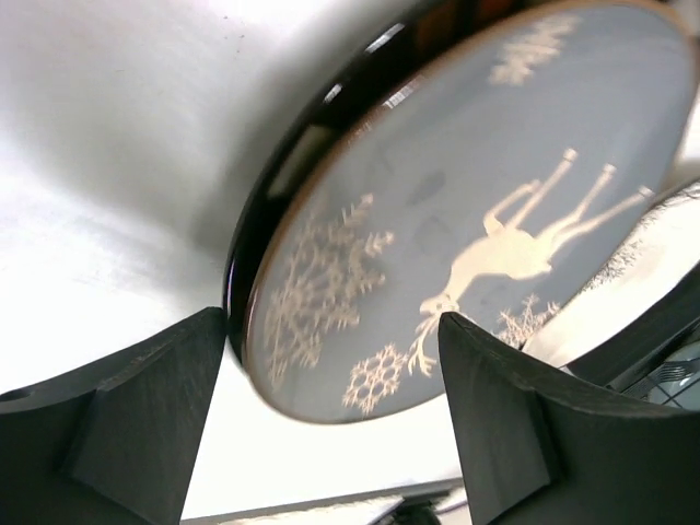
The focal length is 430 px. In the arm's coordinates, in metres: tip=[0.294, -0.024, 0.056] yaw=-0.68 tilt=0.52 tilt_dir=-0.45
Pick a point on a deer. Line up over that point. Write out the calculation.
Deer: at (509, 252)
Where the gripper would land: (315, 296)
Gap right in the image: about 0.105 m
Gap up in the image: about -0.025 m, after correcting for the viewing angle (in raw pixels, the point is above the landing spot)
Image right, in the arm's axes = (cos(yaw), sin(yaw)) = (cos(-0.68), sin(-0.68)) = (0.778, -0.629)
Image up, in the arm's axes = (-sin(yaw), cos(yaw)) = (0.629, 0.778)
Move = gap right * image right + gap up * image up = 0.105 * (0.778, -0.629) + (-0.025) * (0.629, 0.778) = (0.066, -0.085) m
Target = tip + move = (0.294, -0.024) + (0.066, -0.085) = (0.360, -0.109) m
Distance to move = sqrt(0.066^2 + (-0.085)^2) = 0.108 m
Lined up already (within 0.02 m)? 0.108 >= 0.02, so no
